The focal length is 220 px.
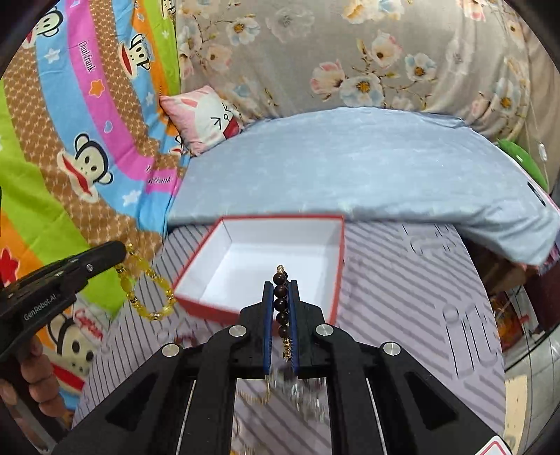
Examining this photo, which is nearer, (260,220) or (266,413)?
(266,413)

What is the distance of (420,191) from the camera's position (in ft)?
1.29

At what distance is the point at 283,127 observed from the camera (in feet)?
3.02

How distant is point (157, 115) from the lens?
2.376 ft

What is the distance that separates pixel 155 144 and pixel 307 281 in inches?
29.84

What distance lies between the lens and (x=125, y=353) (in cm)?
26.8

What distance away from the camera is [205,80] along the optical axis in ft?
3.01

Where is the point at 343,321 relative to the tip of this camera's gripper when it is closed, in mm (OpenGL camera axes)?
(82, -78, -137)

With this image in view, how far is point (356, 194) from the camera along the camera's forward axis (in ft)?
1.37

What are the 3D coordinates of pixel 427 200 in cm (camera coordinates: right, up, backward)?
(29.7, 7.1, -36.5)

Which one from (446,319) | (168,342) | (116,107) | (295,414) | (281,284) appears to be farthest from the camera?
(116,107)

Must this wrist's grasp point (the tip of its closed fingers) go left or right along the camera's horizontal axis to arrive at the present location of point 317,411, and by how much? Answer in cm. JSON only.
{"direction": "right", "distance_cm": 3.9}

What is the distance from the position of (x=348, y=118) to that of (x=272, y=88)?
1.348 ft

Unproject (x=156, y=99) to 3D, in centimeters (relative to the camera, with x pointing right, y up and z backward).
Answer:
(-53.5, 58.3, -68.4)

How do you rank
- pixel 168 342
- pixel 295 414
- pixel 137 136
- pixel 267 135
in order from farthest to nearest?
pixel 267 135, pixel 137 136, pixel 168 342, pixel 295 414

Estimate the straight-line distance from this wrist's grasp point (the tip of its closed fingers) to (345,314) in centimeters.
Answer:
18.1

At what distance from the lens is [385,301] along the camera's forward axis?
26.9 centimetres

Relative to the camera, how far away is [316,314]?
8.5cm

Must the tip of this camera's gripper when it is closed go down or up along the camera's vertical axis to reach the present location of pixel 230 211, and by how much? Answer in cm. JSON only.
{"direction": "up", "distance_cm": 8.8}

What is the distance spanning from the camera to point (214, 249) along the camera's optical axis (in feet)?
1.27

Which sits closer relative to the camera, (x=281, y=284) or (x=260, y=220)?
(x=281, y=284)

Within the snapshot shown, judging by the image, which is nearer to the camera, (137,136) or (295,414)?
(295,414)

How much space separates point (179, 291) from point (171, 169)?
0.53 metres

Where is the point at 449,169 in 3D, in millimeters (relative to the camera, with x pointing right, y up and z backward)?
(463, 180, -443)

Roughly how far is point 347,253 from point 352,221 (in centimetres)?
8.3

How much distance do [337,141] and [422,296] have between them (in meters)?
0.58

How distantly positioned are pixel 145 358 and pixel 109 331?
134mm
